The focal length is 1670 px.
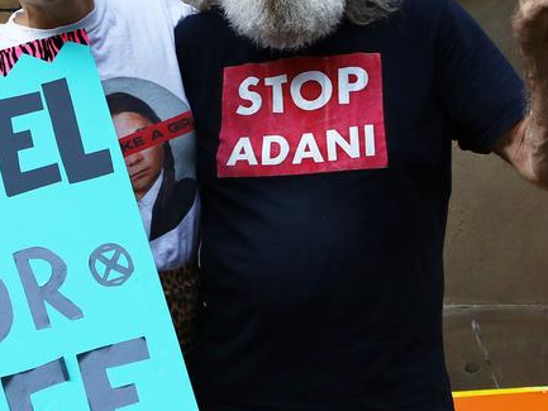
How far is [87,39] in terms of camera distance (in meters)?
3.04

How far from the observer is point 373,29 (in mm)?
3027

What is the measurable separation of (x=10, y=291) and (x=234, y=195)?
0.44 metres

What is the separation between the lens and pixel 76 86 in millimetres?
3009

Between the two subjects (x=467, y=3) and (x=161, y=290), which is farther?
(x=467, y=3)

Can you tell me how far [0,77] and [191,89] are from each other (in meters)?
0.35

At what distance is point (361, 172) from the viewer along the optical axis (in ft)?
9.76

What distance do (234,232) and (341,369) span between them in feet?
1.02

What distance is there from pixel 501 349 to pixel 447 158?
2.53m

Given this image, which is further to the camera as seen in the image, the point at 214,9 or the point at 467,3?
the point at 467,3

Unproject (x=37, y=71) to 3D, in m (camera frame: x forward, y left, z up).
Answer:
(3.02, 0.43, 0.24)

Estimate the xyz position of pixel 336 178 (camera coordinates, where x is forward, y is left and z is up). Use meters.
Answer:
(2.98, -0.11, 0.05)

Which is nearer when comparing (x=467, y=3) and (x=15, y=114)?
(x=15, y=114)

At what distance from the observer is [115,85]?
3087 millimetres

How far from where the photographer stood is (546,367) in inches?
219

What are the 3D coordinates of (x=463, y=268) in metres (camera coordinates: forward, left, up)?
(5.42, -0.60, -0.20)

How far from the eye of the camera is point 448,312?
213 inches

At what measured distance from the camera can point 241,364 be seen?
3030mm

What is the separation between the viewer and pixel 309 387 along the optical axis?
9.77 ft

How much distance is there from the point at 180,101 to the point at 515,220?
254 centimetres

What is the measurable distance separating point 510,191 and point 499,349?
516 mm
